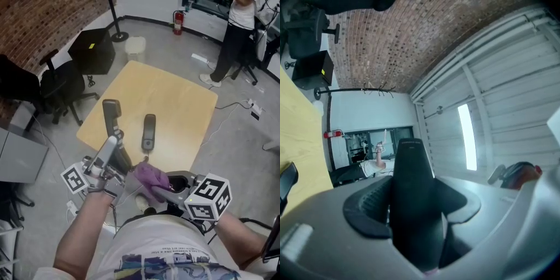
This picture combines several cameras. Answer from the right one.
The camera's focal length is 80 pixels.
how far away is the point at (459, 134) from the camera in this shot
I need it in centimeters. 187.7 centimeters
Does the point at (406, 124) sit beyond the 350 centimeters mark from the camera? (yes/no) no
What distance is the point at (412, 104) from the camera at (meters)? 2.743 meters
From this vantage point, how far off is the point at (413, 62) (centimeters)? 137.1 centimeters
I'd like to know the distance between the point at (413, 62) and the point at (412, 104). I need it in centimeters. 144.5 centimeters
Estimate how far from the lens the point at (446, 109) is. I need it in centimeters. 203.1 centimeters
